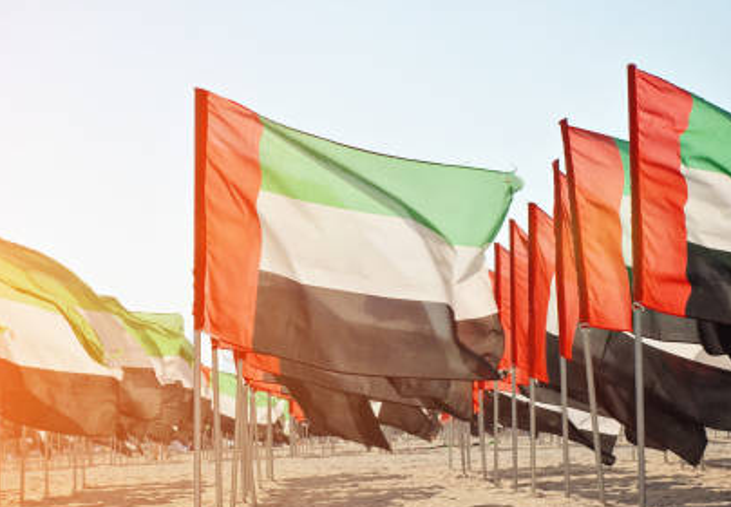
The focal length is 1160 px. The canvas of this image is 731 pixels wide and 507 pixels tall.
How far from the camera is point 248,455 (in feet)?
61.2

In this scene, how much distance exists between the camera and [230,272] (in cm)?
1263

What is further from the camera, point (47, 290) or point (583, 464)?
point (583, 464)

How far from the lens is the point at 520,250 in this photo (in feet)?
69.2

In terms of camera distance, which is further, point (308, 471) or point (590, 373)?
point (308, 471)

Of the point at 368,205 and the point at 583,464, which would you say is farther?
the point at 583,464

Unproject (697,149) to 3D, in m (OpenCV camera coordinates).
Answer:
(4.03, -1.27, 14.23)

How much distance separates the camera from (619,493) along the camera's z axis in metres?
19.0

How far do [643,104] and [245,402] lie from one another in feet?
27.6

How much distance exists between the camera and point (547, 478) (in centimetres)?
2460

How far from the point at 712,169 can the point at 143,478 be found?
2551cm

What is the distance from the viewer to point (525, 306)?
21170mm

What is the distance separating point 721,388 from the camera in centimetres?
1793

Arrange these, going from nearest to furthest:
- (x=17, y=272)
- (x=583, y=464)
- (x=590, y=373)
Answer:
(x=590, y=373)
(x=17, y=272)
(x=583, y=464)

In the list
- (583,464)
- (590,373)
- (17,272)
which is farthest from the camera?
(583,464)

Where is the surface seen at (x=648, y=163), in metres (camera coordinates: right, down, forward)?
(3.39, -1.07, 14.02)

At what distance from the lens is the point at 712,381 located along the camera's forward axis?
59.3 feet

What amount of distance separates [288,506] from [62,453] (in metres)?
61.9

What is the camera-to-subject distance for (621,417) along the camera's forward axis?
55.8 ft

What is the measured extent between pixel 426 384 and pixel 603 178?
376 centimetres

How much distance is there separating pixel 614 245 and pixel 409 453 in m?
39.9

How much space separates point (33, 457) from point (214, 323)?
69.4 meters

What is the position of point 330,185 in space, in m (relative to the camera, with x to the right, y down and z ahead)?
(-0.41, -0.79, 13.44)
